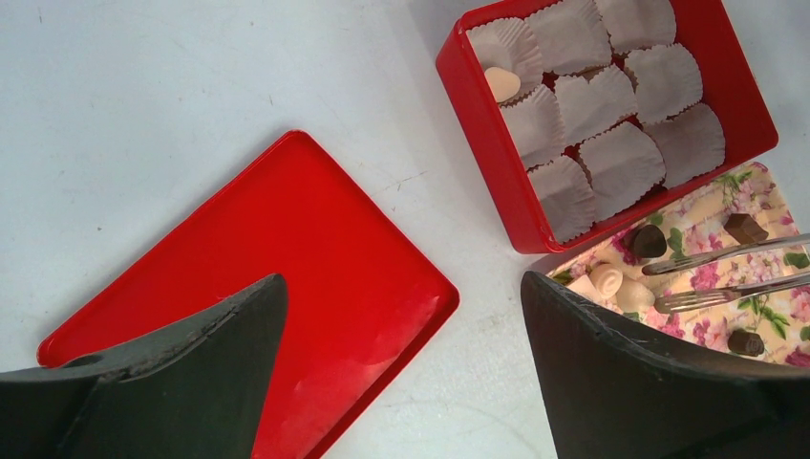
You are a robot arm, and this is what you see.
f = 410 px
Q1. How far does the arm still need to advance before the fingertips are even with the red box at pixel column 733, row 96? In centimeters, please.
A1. 25.8 centimeters

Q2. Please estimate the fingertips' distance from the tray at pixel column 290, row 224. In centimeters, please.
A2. 20.6 centimeters

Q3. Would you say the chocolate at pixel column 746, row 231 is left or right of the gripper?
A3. right

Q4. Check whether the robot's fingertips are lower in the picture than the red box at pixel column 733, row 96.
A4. yes

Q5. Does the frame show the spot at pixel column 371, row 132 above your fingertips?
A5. yes

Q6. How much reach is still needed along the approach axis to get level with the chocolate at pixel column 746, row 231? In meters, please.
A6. 0.172 meters

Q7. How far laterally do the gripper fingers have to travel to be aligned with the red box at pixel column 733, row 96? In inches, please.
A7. 12.2 inches to the right

